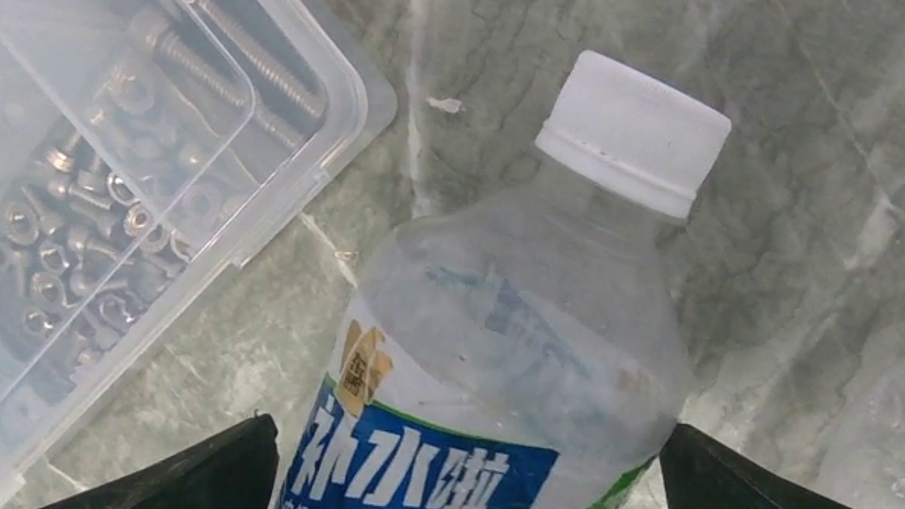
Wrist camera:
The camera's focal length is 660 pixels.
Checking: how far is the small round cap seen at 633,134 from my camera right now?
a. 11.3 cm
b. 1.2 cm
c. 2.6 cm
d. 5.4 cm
a
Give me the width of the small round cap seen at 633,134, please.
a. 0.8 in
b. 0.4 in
a
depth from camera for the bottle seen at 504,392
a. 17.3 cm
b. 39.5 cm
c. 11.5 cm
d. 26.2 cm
c
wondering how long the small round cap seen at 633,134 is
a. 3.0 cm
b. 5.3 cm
a
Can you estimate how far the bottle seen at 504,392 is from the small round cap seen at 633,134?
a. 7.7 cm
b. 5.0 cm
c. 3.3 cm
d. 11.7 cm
b
